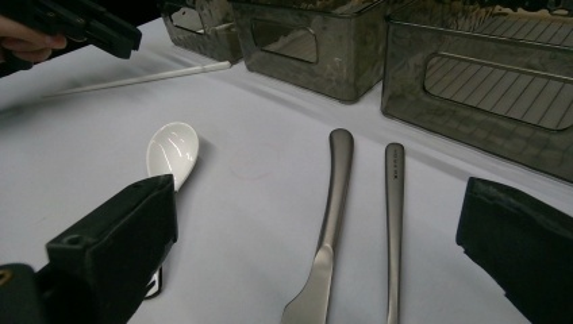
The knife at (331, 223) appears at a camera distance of 17.3cm.
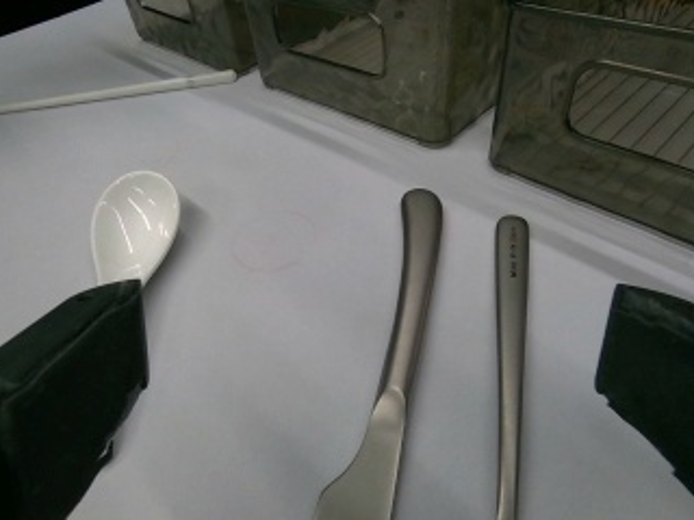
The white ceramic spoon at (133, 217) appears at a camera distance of 21.3cm.
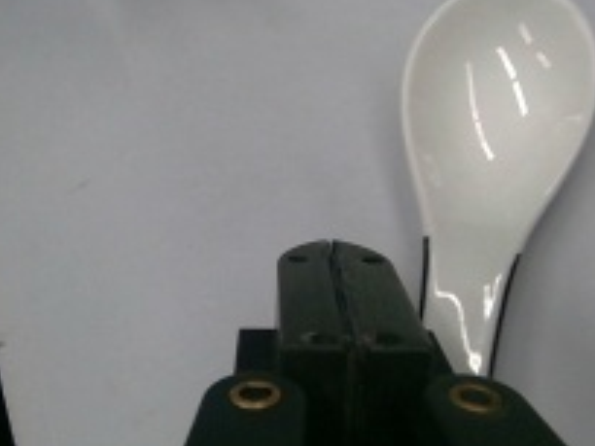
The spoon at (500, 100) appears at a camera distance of 14.6cm.
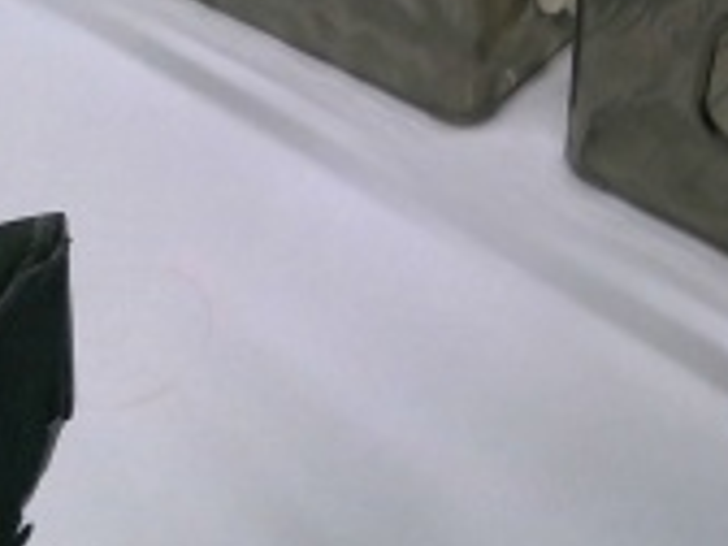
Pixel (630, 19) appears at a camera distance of 18.6cm.
